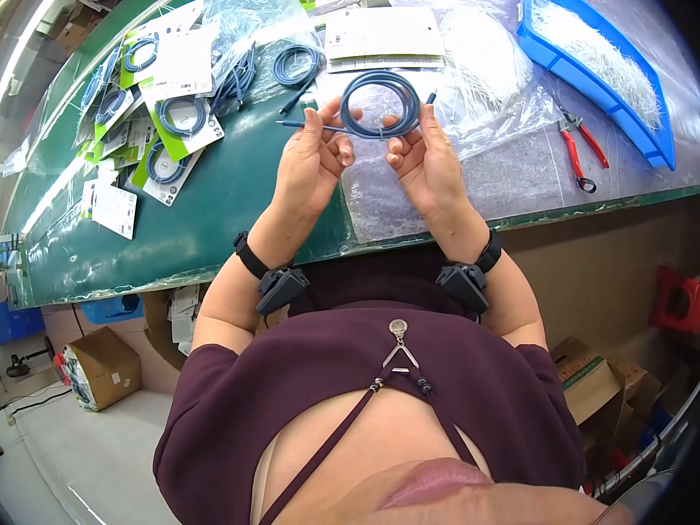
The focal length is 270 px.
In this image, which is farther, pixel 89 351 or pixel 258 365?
pixel 89 351

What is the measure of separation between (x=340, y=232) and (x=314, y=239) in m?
0.04

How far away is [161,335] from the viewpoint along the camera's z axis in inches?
35.17

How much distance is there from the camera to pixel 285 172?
26.6 centimetres

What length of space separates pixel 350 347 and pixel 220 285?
0.664ft

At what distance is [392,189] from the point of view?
35.4 cm

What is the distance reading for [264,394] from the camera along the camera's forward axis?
175 millimetres

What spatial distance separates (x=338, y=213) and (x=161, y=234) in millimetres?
344

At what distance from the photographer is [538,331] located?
0.29m

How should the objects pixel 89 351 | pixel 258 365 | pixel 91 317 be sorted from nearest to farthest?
pixel 258 365, pixel 91 317, pixel 89 351

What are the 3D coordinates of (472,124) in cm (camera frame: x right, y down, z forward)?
(17.8, -19.3, 31.7)

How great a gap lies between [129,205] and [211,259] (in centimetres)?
24.9

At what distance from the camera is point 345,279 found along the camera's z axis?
408mm

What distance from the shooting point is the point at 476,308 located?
0.29 m

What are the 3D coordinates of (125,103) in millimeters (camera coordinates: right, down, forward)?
(-363, -265, 265)

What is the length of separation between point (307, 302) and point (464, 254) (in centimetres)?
23.6

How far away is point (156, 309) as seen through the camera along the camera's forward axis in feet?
2.87

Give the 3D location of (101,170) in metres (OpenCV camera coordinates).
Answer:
(-0.567, -0.213, 0.392)

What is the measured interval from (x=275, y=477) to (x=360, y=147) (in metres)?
0.38

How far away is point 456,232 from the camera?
280 millimetres

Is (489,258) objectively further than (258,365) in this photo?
Yes

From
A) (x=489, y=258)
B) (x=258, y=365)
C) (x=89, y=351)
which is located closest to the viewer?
(x=258, y=365)
